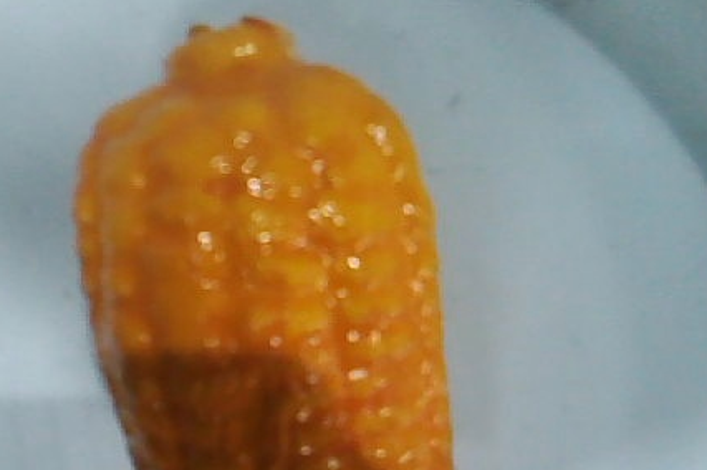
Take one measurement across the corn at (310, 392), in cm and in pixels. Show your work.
Real span ~ 3.7 cm
Opposite edges: (118, 411), (446, 380)
Span in pixels = sqrt((446 - 118)**2 + (411 - 380)**2) = 329 px
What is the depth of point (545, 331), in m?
0.131
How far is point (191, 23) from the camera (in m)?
0.120
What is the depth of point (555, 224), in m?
0.126
